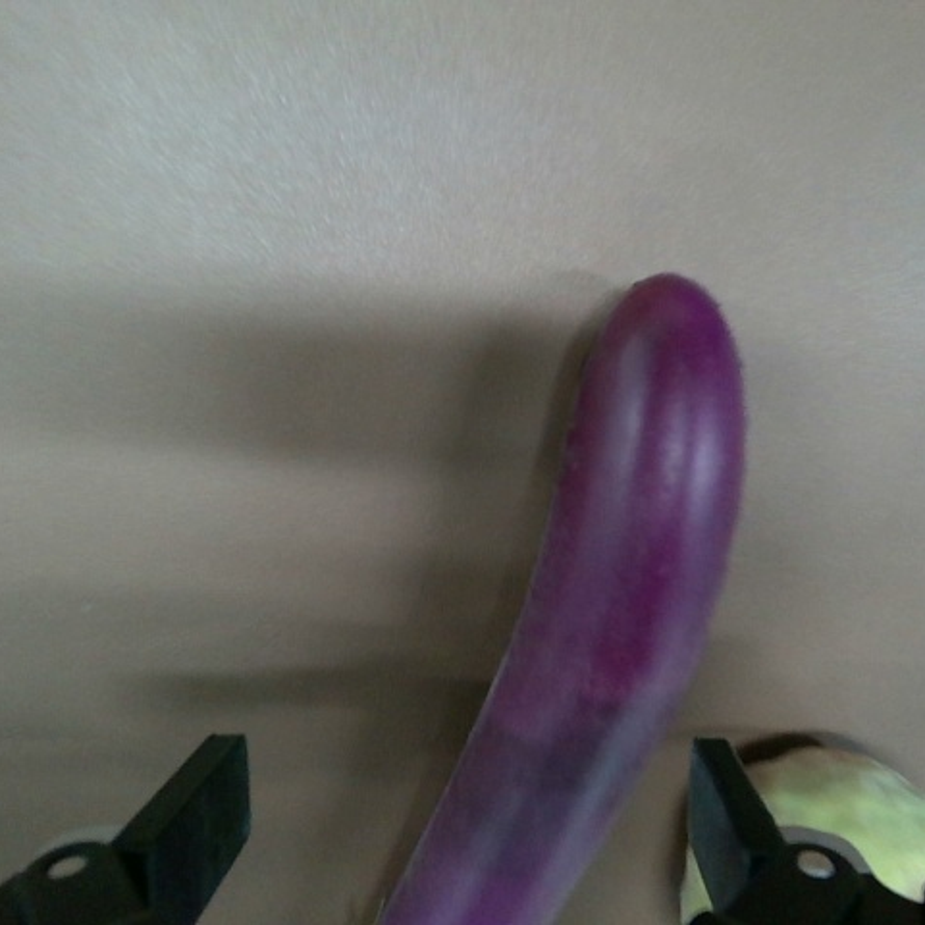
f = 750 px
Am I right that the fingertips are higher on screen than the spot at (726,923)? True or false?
true
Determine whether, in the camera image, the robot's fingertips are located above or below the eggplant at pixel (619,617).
below
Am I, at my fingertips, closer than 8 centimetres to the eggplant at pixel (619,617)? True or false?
true
